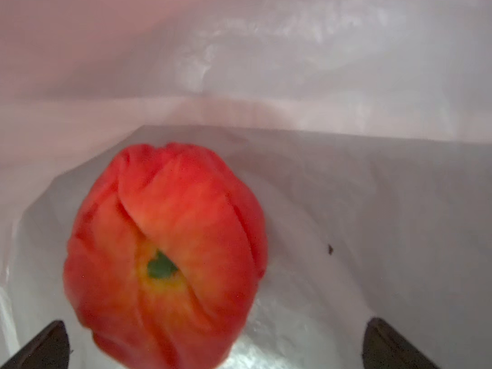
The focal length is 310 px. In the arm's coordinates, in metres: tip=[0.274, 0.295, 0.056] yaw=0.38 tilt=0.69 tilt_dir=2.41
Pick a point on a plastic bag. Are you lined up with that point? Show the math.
Plastic bag: pixel (441, 230)
Where the gripper would land if it went straight down: (213, 341)
Error right in the picture ≈ 0.076 m
Error up in the picture ≈ 0.032 m
Picture right, in the arm's axes = (cos(yaw), sin(yaw)) = (cos(0.38), sin(0.38)) = (0.929, 0.371)
Picture up, in the arm's axes = (-sin(yaw), cos(yaw)) = (-0.371, 0.929)
Move = error right * picture right + error up * picture up = 0.076 * (0.929, 0.371) + 0.032 * (-0.371, 0.929) = (0.059, 0.058) m
New position = tip + move = (0.274, 0.295) + (0.059, 0.058) = (0.333, 0.353) m
Distance to move = sqrt(0.059^2 + 0.058^2) = 0.083 m
Lined up (within 0.02 m)? 0.083 >= 0.02, so no
